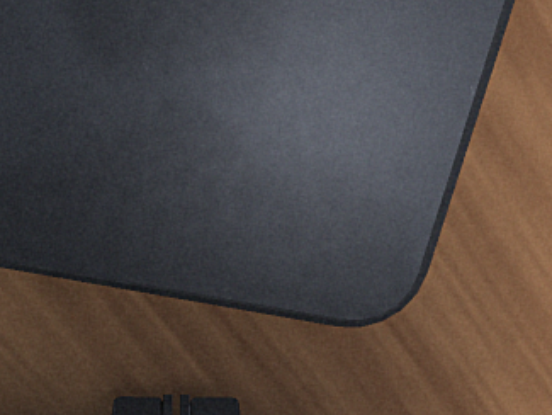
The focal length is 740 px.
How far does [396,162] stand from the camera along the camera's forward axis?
0.332 ft

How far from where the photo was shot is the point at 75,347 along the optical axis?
0.365 feet

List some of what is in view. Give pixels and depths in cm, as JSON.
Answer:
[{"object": "phone", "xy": [89, 53], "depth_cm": 9.2}]

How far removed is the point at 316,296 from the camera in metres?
0.105

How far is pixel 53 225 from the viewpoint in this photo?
97 mm

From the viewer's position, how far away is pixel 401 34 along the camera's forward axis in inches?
3.81

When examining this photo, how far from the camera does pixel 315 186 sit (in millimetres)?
101
